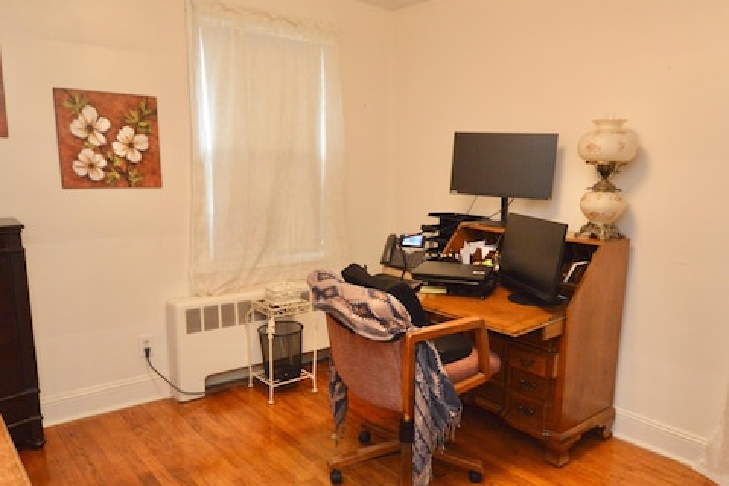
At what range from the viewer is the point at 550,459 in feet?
8.18

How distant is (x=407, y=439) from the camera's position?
207 cm

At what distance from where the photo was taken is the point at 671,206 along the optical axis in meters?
2.48

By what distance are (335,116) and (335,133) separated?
11 centimetres

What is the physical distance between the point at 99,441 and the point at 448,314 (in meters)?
1.90

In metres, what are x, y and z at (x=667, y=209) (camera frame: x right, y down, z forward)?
(1.47, -0.16, 2.50)

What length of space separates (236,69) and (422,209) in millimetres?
1542

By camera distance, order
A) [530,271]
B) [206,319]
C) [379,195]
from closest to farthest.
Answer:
[530,271]
[206,319]
[379,195]

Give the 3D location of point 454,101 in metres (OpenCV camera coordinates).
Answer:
(0.61, -0.94, 3.57)

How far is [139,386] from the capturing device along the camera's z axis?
3.18 m

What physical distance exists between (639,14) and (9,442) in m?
3.17

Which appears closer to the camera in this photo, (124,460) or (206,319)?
(124,460)

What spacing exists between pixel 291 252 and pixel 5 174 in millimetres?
1586

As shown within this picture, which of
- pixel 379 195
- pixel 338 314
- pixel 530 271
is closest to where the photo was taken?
pixel 338 314

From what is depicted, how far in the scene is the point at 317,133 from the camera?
144 inches

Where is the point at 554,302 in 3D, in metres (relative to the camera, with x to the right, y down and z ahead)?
(0.88, 0.27, 2.39)

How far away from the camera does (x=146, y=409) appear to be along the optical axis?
312cm

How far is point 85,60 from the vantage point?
287 cm

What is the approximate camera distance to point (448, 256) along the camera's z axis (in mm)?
3106

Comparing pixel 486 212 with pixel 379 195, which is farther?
pixel 379 195

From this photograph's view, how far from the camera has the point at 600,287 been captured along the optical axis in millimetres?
2510

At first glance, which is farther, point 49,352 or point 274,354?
point 274,354

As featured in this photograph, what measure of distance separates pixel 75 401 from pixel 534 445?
2.48m
